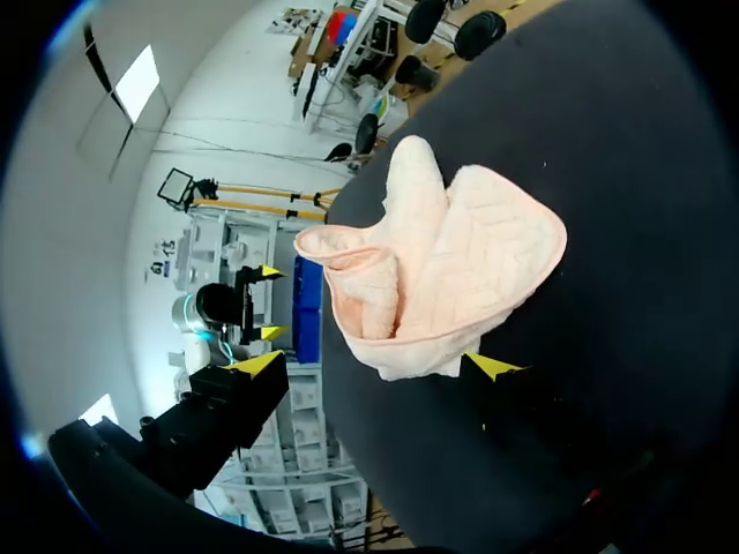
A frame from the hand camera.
Query: Find which of the point at (255, 102) and the point at (561, 240) lies farther from the camera.
(a) the point at (255, 102) (b) the point at (561, 240)
Result: (a)
Query: Can you measure the point at (192, 341) to the point at (255, 102)?
(a) 2953 mm (b) 1242 mm (c) 4552 mm (d) 1915 mm
Result: (a)
Query: How distant is the point at (561, 240) from the point at (289, 426)?
(a) 2498 mm (b) 963 mm (c) 1551 mm
Result: (a)
Query: Estimate the real-world distance between the point at (263, 146) and the point at (392, 146).
(a) 2470 mm (b) 4165 mm
Result: (a)
Query: camera to the point at (555, 219) distance pls
(a) 221 mm (b) 108 mm
Result: (b)
Query: I need to know which is nearer the camera, the point at (289, 426) or the point at (392, 146).
(a) the point at (289, 426) (b) the point at (392, 146)
Result: (b)
